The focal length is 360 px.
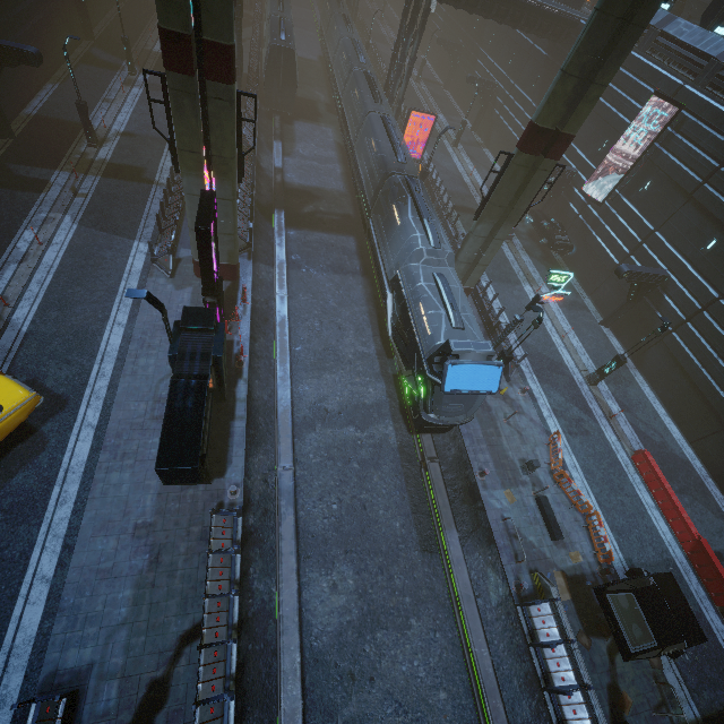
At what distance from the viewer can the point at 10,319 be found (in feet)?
50.0

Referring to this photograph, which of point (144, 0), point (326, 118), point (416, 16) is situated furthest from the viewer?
point (144, 0)

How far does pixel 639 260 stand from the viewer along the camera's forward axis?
24.1 meters

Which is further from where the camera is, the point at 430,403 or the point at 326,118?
the point at 326,118

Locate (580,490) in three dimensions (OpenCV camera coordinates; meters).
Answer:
(10.54, 6.18, 17.44)

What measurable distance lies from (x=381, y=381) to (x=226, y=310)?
28.9 feet

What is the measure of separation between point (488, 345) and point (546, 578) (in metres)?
9.30

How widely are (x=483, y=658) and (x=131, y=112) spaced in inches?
1513

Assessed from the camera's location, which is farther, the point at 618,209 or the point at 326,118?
the point at 326,118

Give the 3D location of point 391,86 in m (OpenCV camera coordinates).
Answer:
(2.66, -24.40, 32.06)

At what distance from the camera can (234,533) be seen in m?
12.6

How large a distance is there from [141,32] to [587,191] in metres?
44.0

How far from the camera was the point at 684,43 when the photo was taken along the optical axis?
22.3 meters

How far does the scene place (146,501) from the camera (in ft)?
41.5

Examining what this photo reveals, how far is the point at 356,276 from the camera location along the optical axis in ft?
78.9

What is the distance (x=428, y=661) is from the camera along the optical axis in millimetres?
12930

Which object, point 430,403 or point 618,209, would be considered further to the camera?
point 618,209

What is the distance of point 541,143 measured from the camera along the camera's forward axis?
15703mm

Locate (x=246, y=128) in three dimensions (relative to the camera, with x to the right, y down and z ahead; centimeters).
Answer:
(-903, -1819, 2819)

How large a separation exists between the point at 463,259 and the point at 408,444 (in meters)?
10.9

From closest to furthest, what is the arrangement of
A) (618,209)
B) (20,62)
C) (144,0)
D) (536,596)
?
1. (536,596)
2. (20,62)
3. (618,209)
4. (144,0)

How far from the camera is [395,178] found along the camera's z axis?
21484mm

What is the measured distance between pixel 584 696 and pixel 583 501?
24.3 ft
